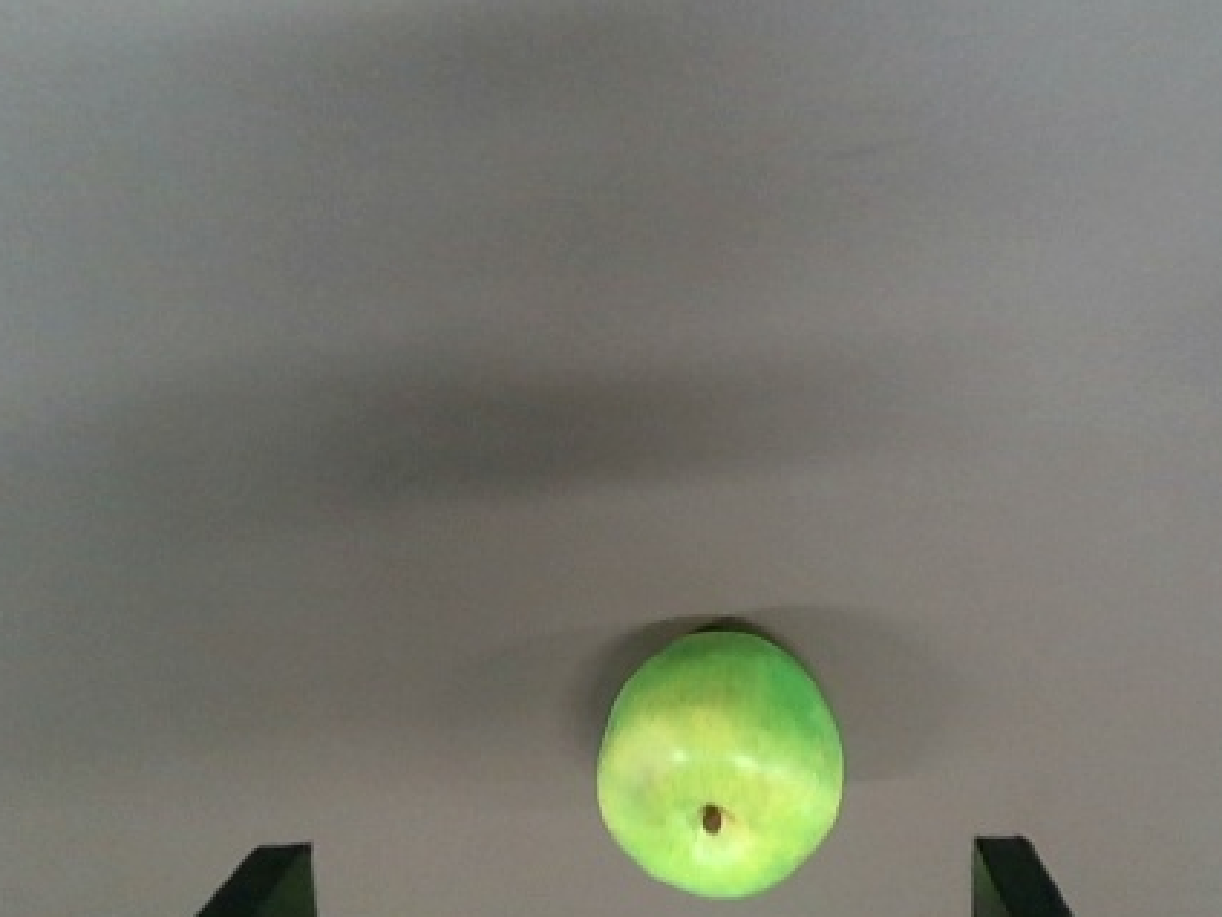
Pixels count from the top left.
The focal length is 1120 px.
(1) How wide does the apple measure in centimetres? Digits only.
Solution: 8.2
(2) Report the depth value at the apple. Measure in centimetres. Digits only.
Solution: 34.2
